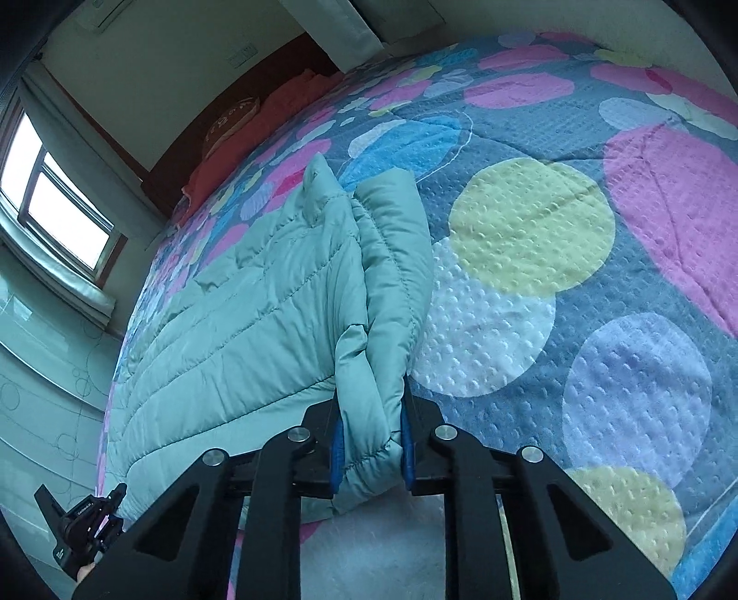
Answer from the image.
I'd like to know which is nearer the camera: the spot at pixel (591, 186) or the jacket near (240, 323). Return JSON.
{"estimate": "spot at pixel (591, 186)"}
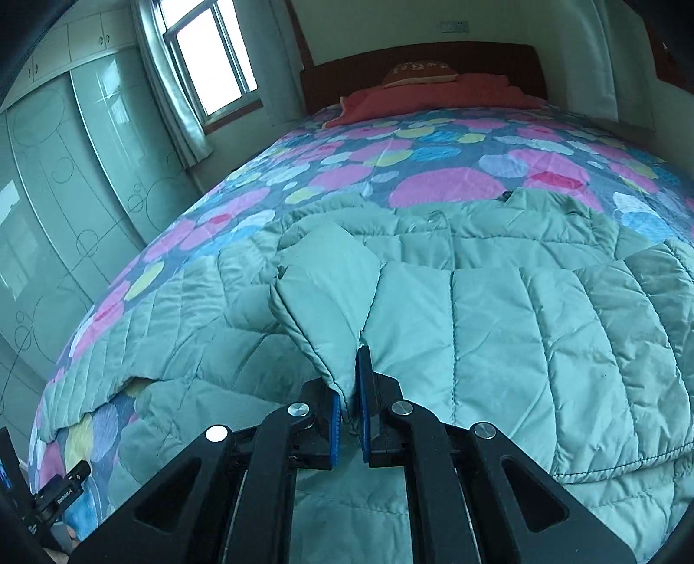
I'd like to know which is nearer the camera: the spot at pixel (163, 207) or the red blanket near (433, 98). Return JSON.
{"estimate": "red blanket near (433, 98)"}
